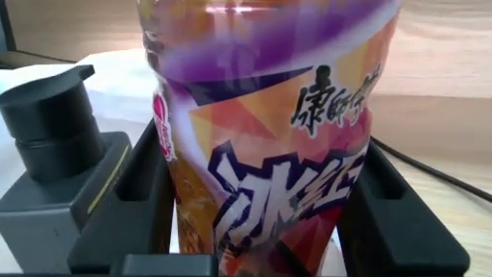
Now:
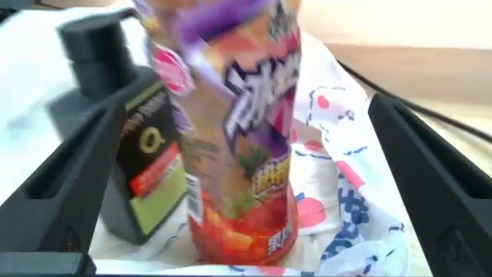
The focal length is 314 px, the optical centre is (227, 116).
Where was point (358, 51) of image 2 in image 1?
hidden
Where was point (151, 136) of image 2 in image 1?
hidden
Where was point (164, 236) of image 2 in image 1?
out of view
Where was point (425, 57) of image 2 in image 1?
[429, 107]
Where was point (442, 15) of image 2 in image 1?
[444, 63]
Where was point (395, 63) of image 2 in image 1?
[397, 114]
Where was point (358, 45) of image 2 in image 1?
hidden
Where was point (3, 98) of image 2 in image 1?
out of view
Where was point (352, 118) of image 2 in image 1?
hidden
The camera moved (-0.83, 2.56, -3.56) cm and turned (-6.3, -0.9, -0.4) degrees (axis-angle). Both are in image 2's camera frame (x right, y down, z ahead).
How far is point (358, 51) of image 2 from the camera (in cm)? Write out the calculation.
In image 1: hidden, so can't triangulate
Depth by eye ≈ 41.4 cm
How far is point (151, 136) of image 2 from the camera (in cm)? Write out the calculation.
In image 1: hidden, so can't triangulate
Depth by eye ≈ 18.5 cm
